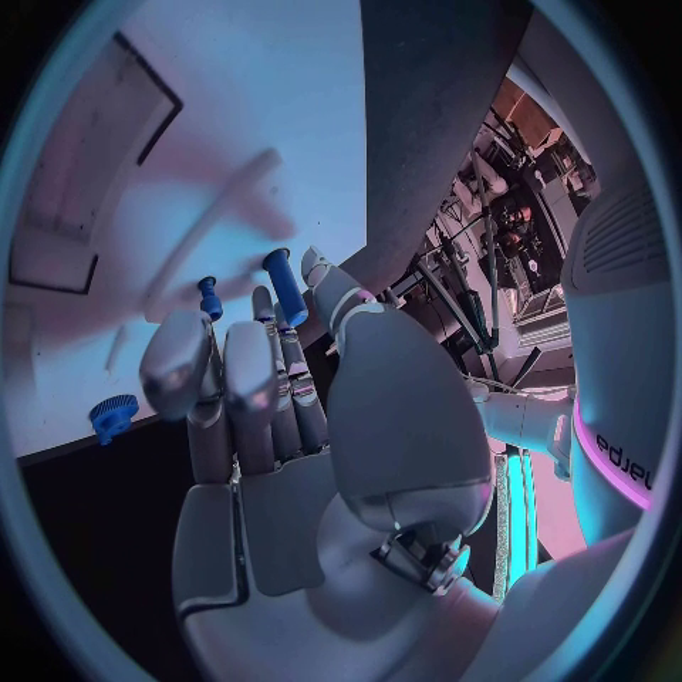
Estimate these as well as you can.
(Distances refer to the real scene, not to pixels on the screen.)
**Question:** how far between the spot at [220, 175] and the spot at [368, 247]
Tell me briefly.
**Answer:** Around 20.7 centimetres.

**Question:** Along the viewing direction, how far away is the spot at [246, 304]? Tell me briefly.
**Answer:** 15.9 centimetres, roughly.

**Question:** Tell me if the spot at [317, 172] is nearer to the camera than 20 centimetres. True or false?
**Answer:** True.

**Question:** How far do you reckon the spot at [228, 225] is from the spot at [218, 201]? Tell me briefly.
**Answer:** Estimated: 1.3 centimetres.

**Question:** What's the range from the camera to the spot at [220, 175]? Tell me briefly.
**Answer:** The depth is 6.1 centimetres.

**Question:** Taking 10 centimetres as the threshold, is the spot at [368, 247] beyond it from the camera? True or false?
**Answer:** True.

**Question:** What's the range from the camera to the spot at [422, 303]? Tell me briefly.
**Answer:** It's about 137.1 centimetres away.

**Question:** How far off is the spot at [228, 225] from whoever took this picture? Tell me briefly.
**Answer:** Depth: 8.1 centimetres.

